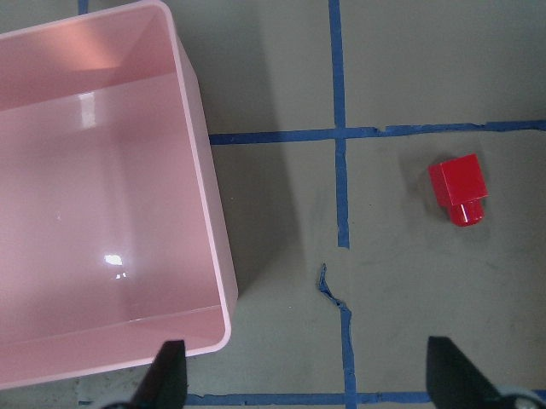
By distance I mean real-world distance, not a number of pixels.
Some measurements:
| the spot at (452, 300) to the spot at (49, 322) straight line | 36.6 centimetres |
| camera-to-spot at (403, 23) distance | 36.4 centimetres |
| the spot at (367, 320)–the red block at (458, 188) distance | 13.8 centimetres |
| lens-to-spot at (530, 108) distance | 35.5 centimetres |
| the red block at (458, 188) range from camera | 32.4 centimetres |
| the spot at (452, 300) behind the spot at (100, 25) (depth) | 7.0 centimetres |
